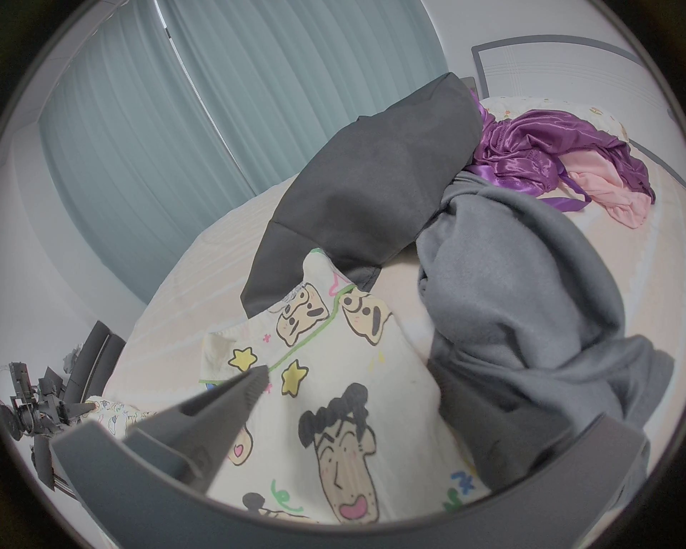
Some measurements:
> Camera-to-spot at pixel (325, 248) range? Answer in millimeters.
Around 129 mm
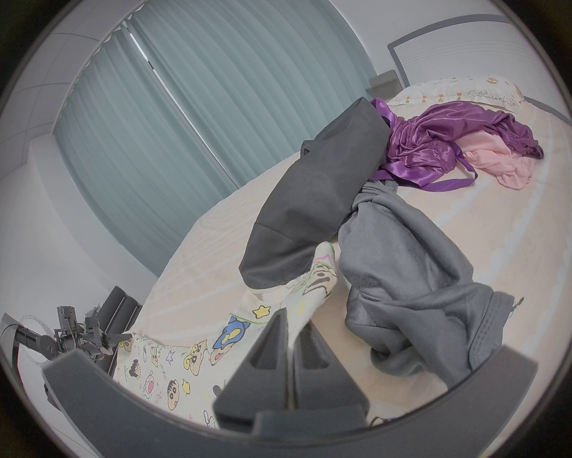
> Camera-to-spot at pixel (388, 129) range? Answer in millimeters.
Around 176 mm
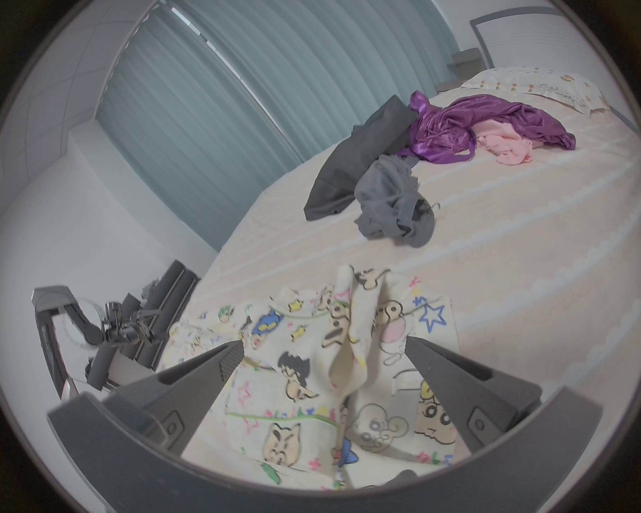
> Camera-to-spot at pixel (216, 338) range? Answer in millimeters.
Around 292 mm
